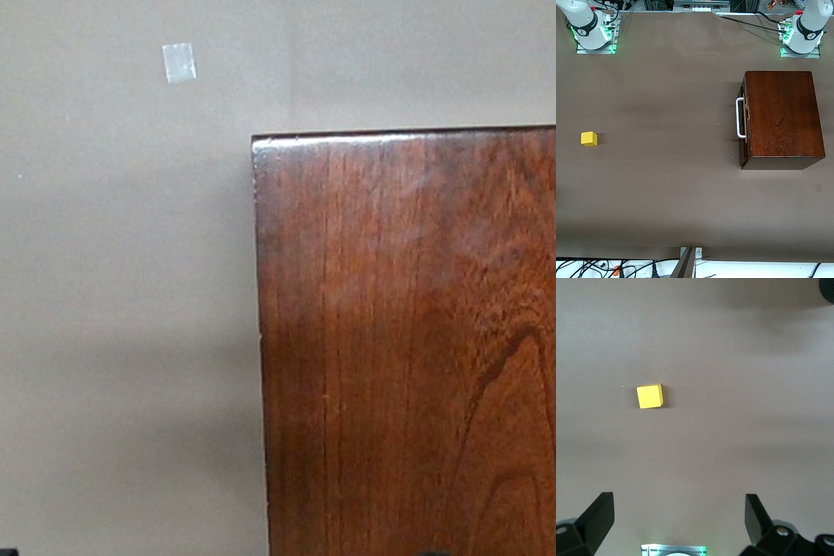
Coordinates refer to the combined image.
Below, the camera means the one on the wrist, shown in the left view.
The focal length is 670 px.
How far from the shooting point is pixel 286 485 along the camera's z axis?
0.398m

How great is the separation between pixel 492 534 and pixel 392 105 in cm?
34.8

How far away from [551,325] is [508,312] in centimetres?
2.7

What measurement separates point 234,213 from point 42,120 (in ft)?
0.587

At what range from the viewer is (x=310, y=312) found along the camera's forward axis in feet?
1.261

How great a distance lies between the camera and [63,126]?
567 mm

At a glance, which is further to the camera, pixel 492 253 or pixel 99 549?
pixel 99 549

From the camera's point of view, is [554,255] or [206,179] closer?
[554,255]

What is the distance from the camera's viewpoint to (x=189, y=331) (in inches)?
23.45

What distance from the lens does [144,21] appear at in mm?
558

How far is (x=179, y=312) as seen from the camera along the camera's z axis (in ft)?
1.945

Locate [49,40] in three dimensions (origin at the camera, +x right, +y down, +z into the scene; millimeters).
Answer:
(-189, -195, 557)

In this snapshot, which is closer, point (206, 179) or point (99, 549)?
point (206, 179)

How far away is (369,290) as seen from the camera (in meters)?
0.384

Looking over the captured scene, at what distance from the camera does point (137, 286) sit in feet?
1.930

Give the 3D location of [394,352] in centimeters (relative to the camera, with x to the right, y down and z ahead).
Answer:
(6.7, 4.3, 39.0)

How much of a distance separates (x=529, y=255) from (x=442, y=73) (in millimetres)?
245
